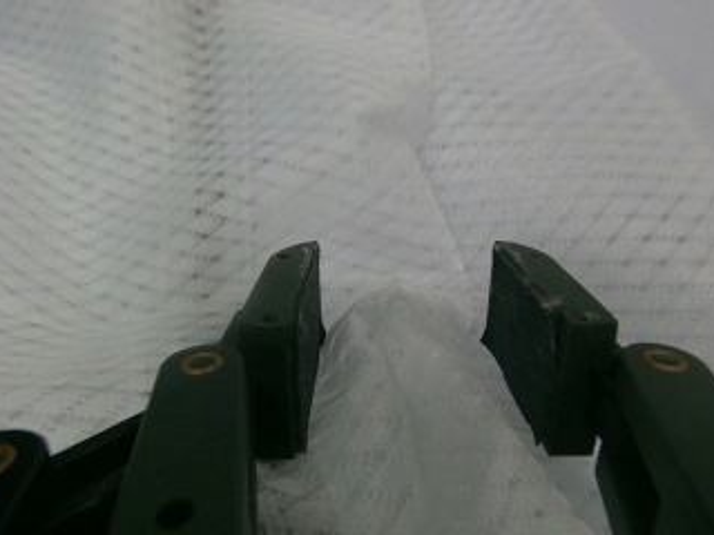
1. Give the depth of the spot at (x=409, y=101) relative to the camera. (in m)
0.168 metres.
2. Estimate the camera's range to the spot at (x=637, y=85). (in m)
0.149 metres.
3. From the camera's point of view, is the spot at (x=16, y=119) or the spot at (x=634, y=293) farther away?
The spot at (x=16, y=119).
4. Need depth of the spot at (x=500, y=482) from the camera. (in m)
0.093 metres.
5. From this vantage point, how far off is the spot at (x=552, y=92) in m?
0.157 metres.
